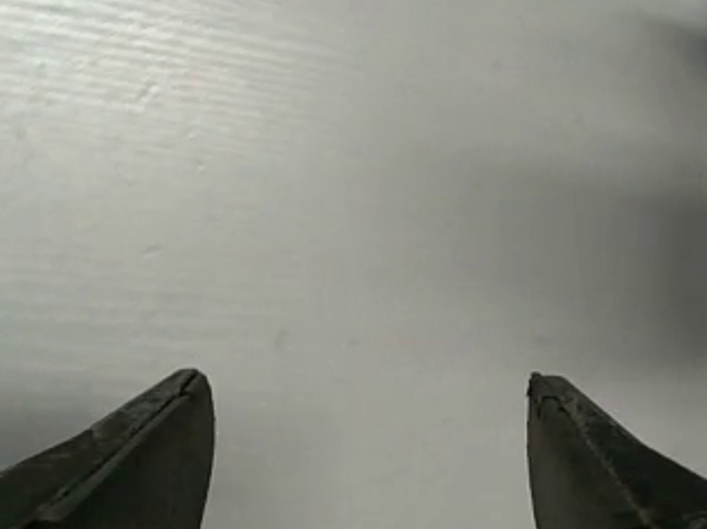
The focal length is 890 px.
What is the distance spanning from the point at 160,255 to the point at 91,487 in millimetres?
175

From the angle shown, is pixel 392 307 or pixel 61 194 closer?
pixel 61 194

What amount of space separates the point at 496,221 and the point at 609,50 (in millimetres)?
81

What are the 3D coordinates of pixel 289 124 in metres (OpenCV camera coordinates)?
(-0.020, -0.043, 0.279)

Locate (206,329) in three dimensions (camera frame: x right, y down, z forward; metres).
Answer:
(-0.045, 0.020, 0.272)

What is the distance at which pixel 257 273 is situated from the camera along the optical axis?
27.8 cm

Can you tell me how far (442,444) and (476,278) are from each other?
0.060 m

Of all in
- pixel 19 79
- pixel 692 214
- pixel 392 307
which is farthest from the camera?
pixel 692 214

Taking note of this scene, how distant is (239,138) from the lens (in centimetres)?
27.2

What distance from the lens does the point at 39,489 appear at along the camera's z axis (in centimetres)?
9.4

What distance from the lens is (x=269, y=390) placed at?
28.2cm

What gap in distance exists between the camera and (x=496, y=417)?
0.320 metres

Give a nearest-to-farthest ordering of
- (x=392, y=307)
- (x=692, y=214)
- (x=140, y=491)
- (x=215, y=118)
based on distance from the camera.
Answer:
1. (x=140, y=491)
2. (x=215, y=118)
3. (x=392, y=307)
4. (x=692, y=214)

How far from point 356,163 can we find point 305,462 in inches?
3.90

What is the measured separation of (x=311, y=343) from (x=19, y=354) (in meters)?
0.088

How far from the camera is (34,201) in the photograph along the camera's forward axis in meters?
0.249

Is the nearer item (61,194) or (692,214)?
(61,194)

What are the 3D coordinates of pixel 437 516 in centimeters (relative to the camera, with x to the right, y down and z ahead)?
(3.0, 9.0, 31.2)

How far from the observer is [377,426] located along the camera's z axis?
29.9 cm

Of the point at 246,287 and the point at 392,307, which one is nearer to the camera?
the point at 246,287

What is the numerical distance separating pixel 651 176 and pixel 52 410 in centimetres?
23.5

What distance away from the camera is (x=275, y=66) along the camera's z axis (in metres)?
0.276

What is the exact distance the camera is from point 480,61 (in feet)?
1.008
